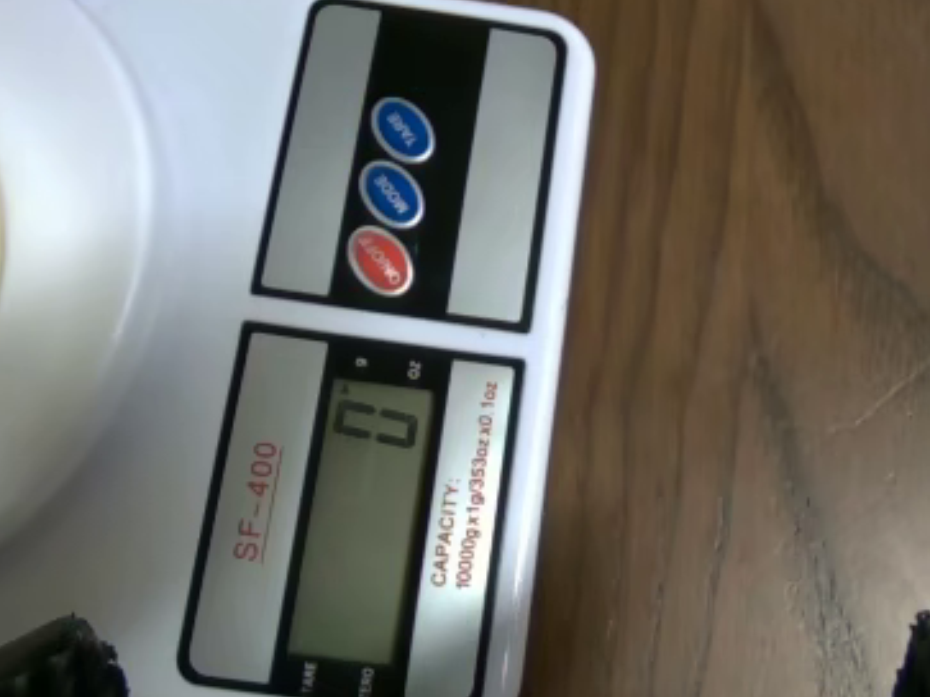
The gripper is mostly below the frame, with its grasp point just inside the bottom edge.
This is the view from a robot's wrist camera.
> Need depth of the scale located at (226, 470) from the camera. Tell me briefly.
Around 6.2 inches.
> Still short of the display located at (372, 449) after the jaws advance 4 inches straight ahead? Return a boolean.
false
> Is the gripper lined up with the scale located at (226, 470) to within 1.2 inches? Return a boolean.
false
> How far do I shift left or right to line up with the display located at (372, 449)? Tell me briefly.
Around 1.0 inches left.
